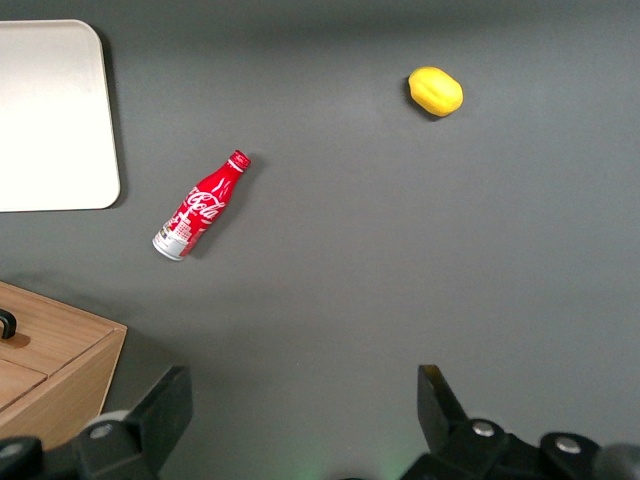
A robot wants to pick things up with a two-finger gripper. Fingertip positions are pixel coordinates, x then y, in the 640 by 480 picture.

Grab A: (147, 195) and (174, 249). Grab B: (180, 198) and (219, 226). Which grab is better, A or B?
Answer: B

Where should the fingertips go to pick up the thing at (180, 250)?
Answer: [[187, 188], [224, 220]]

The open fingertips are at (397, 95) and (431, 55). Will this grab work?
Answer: No

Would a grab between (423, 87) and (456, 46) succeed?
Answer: No

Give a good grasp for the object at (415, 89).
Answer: [[417, 113], [447, 72]]

